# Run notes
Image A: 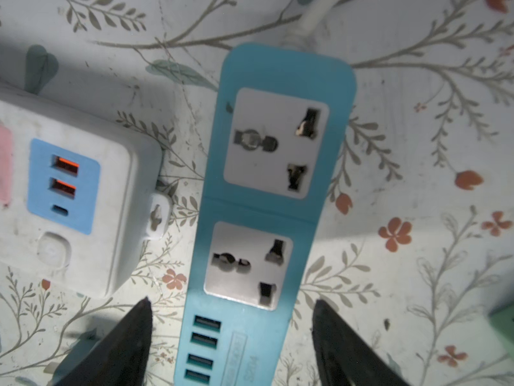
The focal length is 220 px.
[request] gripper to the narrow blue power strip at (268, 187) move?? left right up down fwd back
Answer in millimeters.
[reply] 16 mm right, 49 mm up and 16 mm forward to get there.
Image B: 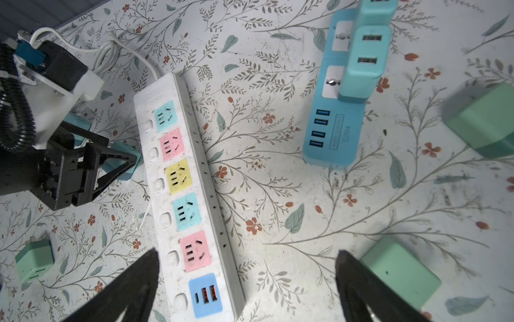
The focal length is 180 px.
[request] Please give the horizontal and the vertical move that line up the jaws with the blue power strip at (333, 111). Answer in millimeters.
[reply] Jog 89 mm right and 44 mm up.
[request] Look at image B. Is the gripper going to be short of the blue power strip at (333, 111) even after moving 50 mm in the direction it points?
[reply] yep
